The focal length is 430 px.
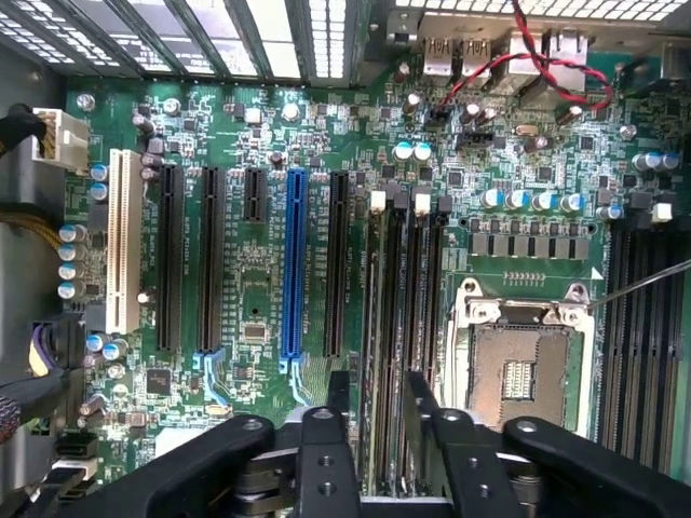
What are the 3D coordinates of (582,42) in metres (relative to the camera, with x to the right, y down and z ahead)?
(0.103, -0.096, 0.183)

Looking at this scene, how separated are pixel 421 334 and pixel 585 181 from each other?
4.50 inches

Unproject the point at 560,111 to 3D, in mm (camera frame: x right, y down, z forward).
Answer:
(108, -76, 211)

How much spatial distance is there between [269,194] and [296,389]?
0.313 feet

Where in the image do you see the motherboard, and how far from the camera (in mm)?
(248, 323), 214 mm

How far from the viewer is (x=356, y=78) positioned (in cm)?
20.0

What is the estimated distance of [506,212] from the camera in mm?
214

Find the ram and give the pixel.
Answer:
(378, 324)

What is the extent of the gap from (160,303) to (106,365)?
4.5 cm

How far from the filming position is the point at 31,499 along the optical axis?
0.692 feet

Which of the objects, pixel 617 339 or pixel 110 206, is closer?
pixel 110 206

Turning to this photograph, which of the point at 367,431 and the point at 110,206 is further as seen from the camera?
the point at 367,431

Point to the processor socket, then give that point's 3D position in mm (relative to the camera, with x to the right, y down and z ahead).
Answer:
(518, 362), at (89, 50, 216)

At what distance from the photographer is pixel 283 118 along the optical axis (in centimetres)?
21.0

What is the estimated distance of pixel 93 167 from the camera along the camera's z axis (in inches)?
7.90

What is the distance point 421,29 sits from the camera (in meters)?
0.186

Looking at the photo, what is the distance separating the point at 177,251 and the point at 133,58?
8.9 centimetres

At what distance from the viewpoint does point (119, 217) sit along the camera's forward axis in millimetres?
197

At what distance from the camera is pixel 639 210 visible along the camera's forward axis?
8.40 inches
